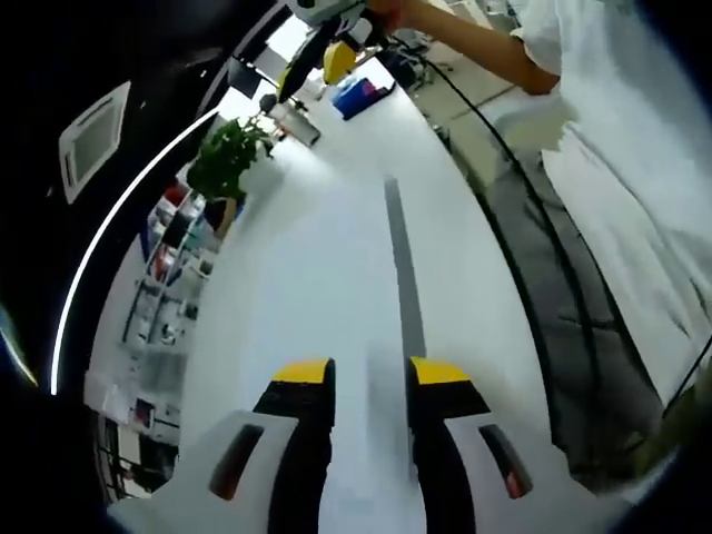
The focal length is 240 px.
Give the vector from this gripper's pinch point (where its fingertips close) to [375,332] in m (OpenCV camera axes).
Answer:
(0.009, 0.006, 0.057)

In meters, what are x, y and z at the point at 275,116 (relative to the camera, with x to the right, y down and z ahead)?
(-0.288, -0.455, 0.597)

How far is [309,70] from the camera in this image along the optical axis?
211 millimetres

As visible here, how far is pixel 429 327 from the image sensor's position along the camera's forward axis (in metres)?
0.153

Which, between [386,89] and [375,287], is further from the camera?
[386,89]

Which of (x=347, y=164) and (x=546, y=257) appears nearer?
(x=546, y=257)

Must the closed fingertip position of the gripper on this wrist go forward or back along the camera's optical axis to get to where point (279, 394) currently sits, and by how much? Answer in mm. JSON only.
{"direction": "back", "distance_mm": 46}

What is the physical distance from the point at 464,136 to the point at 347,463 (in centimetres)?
185.0

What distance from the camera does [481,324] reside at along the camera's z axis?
0.424ft

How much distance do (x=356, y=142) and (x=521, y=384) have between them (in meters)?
0.450

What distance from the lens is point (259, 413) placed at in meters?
0.063

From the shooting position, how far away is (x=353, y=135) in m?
0.457

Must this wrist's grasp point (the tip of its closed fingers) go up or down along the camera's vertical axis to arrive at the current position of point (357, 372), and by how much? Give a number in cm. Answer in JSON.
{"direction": "down", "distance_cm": 3.8}

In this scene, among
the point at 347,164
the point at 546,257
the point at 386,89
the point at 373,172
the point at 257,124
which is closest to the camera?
the point at 546,257

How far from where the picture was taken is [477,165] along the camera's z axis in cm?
125.4

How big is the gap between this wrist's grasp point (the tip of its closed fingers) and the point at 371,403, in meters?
0.060

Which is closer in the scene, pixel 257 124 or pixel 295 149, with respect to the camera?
pixel 257 124

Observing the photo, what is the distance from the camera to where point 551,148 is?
0.205 m

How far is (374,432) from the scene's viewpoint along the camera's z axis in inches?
5.32

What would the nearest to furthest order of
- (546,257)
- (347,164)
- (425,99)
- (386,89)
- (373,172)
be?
1. (546,257)
2. (373,172)
3. (347,164)
4. (386,89)
5. (425,99)

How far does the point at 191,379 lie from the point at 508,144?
107.9 cm

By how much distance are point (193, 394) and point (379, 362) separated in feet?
2.597

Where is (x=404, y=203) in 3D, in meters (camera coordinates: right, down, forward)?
(0.038, -0.059, 0.233)

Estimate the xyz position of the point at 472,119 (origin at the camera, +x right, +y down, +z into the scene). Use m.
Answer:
(0.823, -1.109, 1.468)

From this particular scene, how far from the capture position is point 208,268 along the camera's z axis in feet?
8.393

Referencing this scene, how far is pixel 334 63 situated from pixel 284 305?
0.964ft

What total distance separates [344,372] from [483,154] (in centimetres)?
152.2
